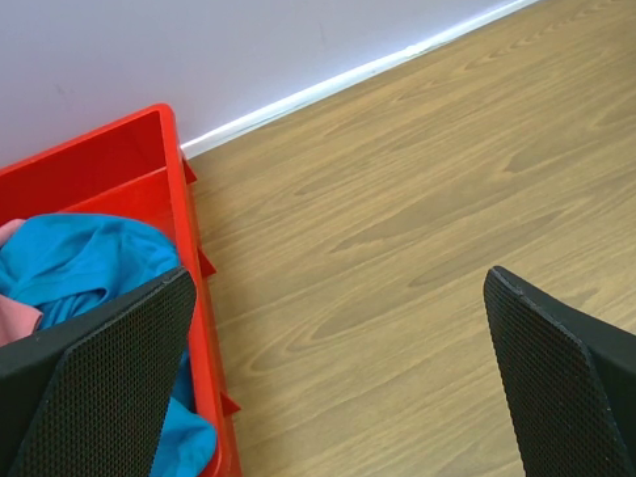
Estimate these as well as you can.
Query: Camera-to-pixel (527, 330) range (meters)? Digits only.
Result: 0.112
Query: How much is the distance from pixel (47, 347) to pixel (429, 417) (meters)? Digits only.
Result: 0.332
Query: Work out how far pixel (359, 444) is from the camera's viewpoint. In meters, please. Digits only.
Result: 0.381
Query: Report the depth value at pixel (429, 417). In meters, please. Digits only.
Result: 0.377
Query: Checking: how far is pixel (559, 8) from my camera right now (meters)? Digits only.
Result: 0.628
